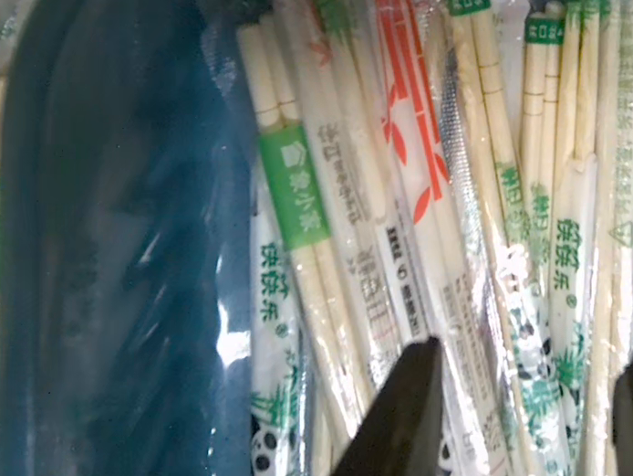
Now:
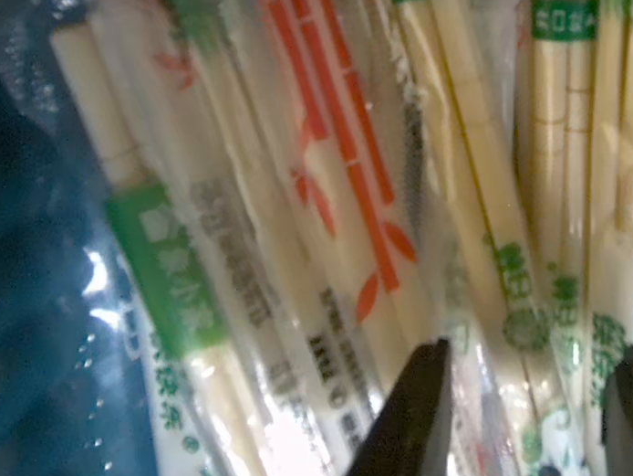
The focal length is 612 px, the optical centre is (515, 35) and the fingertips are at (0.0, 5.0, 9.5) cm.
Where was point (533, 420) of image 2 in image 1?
[517, 290]
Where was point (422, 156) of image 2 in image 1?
[458, 113]
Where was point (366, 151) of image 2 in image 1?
[427, 107]
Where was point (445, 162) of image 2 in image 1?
[471, 117]
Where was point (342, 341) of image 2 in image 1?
[405, 234]
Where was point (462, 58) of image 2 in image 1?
[487, 52]
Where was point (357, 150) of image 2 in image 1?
[422, 106]
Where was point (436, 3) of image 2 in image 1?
[474, 18]
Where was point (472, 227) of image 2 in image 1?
[486, 159]
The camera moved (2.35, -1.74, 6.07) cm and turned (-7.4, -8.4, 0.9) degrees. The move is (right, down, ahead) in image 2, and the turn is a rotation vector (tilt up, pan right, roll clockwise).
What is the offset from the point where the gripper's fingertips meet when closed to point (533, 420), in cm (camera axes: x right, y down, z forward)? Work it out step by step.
Match in image 1: (517, 290)
Lens distortion: small
Corrected for the turn = (517, 290) rotated by (7.4, 8.4, -0.9) degrees = (609, 203)
Shift in y = 203 − 420 = -217 px
Pixels from centre = 203 − 35 = 168 px
Depth = (focal length × move down − pixels from centre × move ahead) / shift = (612 × (-1.74) − 168 × 6.07) / (-217) = (-1064.88 − 1019.76) / (-217) = -2084.64 / (-217) = 9.6 cm
Right of the camera ≈ 0.3 cm
Down from the camera ≈ 5.6 cm
From the fingertips = (right, down, depth) − fingertips = (0.3, 5.6, 9.6) − (0.0, 5.0, 9.5) = (0.3, 0.6, 0.1) cm
Would the fingertips close on that exact spot? yes
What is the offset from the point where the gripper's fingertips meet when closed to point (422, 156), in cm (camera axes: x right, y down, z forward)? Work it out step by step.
Match in image 1: (458, 113)
Lens distortion: small
Corrected for the turn = (458, 113) rotated by (7.4, 8.4, -0.9) degrees = (549, 33)
Shift in x = 549 − 422 = 127 px
Pixels from centre = 549 − 515 = 34 px
Depth = (focal length × move right − pixels from centre × move ahead) / shift = (612 × 2.35 − 34 × 6.07) / 127 = (1438.2 − 206.38) / 127 = 1231.82 / 127 = 9.7 cm
Right of the camera = (x − centre x) × depth / focal length = (422 − 515) × 9.7 / 612 = -1.5 cm
Down from the camera = (y − centre y) × depth / focal length = (156 − 35) × 9.7 / 612 = 1.9 cm
From the fingertips = (right, down, depth) − fingertips = (-1.5, 1.9, 9.7) − (0.0, 5.0, 9.5) = (-1.5, -3.1, 0.2) cm
Would the fingertips close on that exact spot? no
